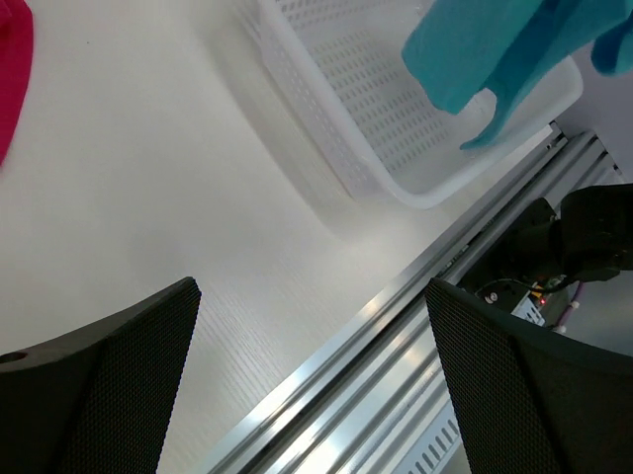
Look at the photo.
Question: Give me the depth of the point at (394, 366). I need it in metres. Round it. Digits only.
Answer: 0.38

Question: Estimate the true distance between the point at (524, 231) and the point at (569, 328). I need it in metres. Round it. Digits only.
Answer: 0.15

Question: distance from camera to the point at (569, 328), in metres? Round it. Digits only.
Answer: 0.49

Question: What's the as-the-crow-flies distance from the point at (394, 366) to the point at (288, 180), in metres? Round it. Digits only.
Answer: 0.21

Question: Can you tell how far the point at (41, 263) is from the camera, in metres? Round it. Digits only.
Answer: 0.29

Question: Which one's nearer, the point at (288, 180) or the point at (524, 231)?
Answer: point at (288, 180)

Question: Say the depth of the point at (589, 76). I need it in metres. Round it. Digits only.
Answer: 0.59

